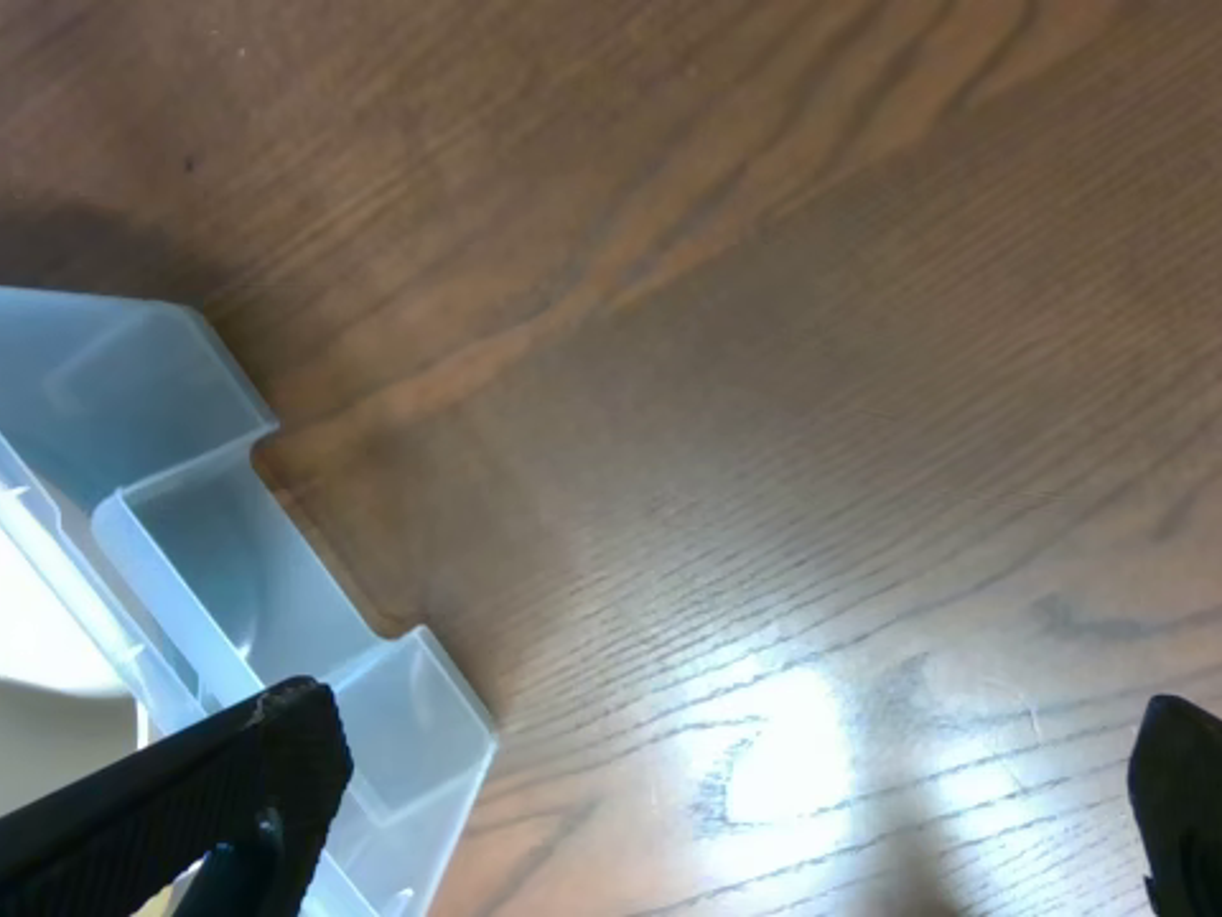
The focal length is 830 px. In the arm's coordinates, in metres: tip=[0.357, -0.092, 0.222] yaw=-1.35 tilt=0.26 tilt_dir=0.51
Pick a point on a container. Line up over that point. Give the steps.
Container: pixel (227, 587)
Where the gripper would land: (773, 436)
Offset right in the picture ≈ -0.217 m
Offset up in the picture ≈ -0.062 m
Picture right, in the arm's axes = (cos(yaw), sin(yaw)) = (cos(-1.35), sin(-1.35)) = (0.219, -0.976)
Picture up, in the arm's axes = (-sin(yaw), cos(yaw)) = (0.976, 0.219)
Move = offset right * picture right + offset up * picture up = -0.217 * (0.219, -0.976) + (-0.062) * (0.976, 0.219) = (-0.108, 0.198) m
Target = tip + move = (0.357, -0.092) + (-0.108, 0.198) = (0.249, 0.106) m
Distance to move = sqrt((-0.108)^2 + 0.198^2) = 0.226 m
Lined up before moving (within 0.02 m)? 0.226 >= 0.02, so no
